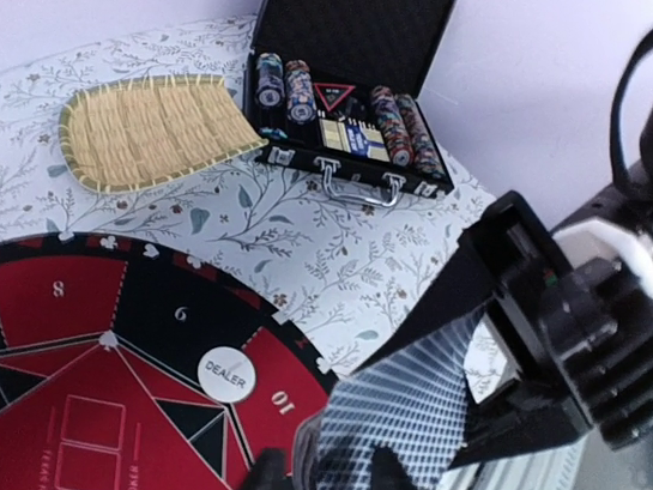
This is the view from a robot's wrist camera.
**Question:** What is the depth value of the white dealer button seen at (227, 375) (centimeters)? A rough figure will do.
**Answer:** approximately 32 centimeters

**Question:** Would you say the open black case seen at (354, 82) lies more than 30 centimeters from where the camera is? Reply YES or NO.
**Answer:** YES

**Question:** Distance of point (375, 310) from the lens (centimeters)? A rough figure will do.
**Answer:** approximately 42 centimeters

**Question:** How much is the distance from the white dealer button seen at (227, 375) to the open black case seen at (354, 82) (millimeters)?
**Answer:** approximately 494 millimeters

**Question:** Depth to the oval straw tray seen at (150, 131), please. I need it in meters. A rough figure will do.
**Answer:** approximately 0.42 meters

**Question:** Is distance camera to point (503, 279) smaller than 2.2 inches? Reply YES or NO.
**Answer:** NO

